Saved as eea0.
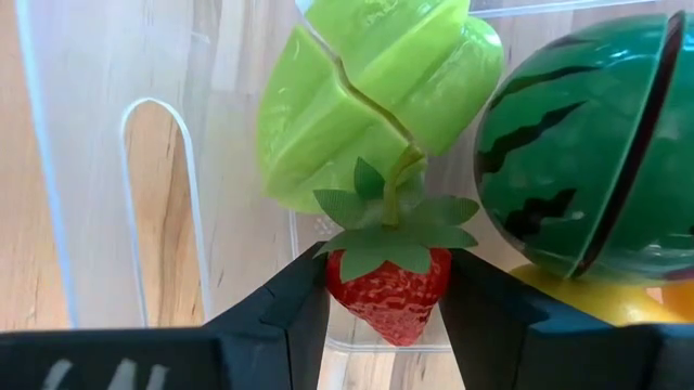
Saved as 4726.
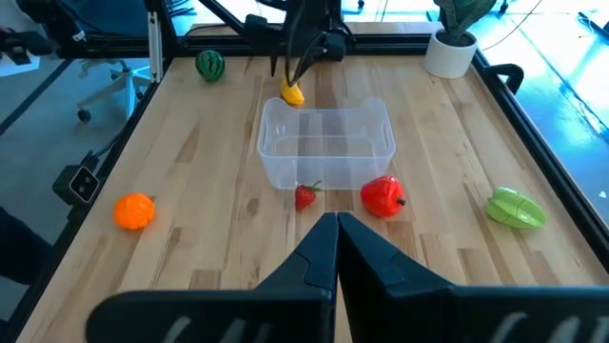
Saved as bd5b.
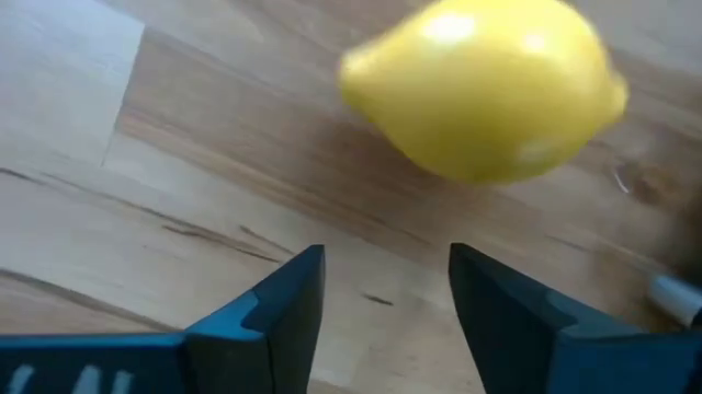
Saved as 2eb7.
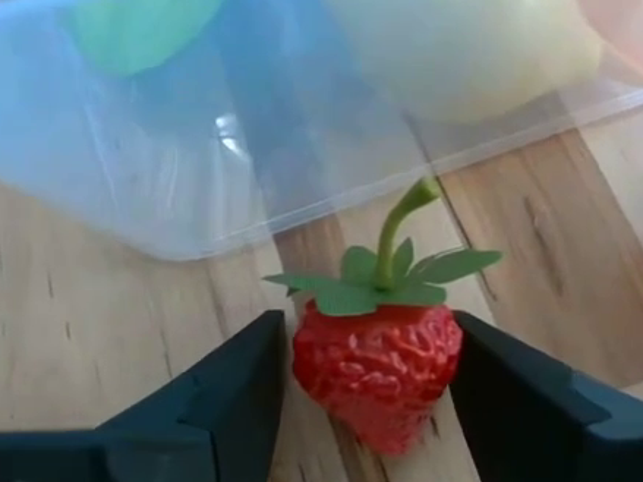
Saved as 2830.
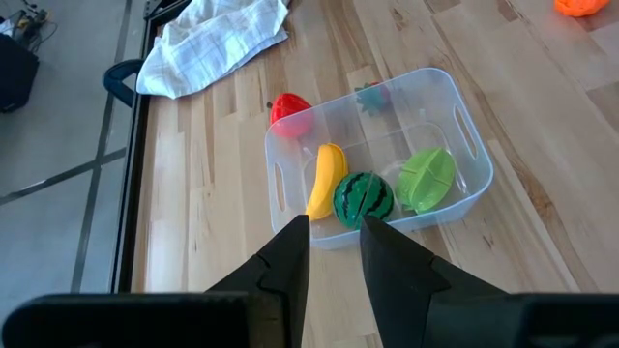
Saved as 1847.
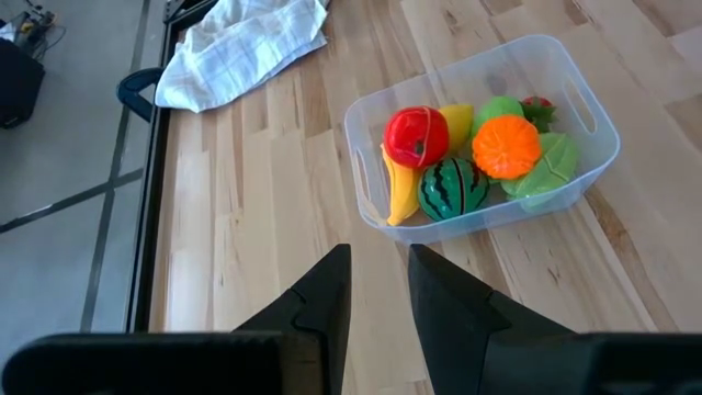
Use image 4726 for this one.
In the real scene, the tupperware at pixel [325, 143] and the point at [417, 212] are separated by 197 mm, point to point.
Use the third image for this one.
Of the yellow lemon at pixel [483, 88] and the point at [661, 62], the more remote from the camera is the point at [661, 62].
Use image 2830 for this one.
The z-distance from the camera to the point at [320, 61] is 478 mm.
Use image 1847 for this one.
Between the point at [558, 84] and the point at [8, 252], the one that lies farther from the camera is the point at [8, 252].
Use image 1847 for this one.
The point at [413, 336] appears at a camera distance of 316 mm.
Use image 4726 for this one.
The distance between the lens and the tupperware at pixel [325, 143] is 558 mm.
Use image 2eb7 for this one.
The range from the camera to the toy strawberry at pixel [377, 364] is 82 mm.
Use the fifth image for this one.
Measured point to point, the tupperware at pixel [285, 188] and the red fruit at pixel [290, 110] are 99 mm apart.
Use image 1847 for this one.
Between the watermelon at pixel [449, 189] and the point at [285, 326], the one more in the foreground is the point at [285, 326].
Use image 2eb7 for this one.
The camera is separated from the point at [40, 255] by 120 mm.
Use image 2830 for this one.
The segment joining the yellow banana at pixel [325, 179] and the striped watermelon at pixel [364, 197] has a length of 52 mm.
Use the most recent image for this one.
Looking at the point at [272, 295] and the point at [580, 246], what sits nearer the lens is the point at [580, 246].
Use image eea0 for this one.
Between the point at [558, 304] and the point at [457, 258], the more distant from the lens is the point at [457, 258].
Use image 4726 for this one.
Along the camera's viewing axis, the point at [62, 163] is 1580 mm out.
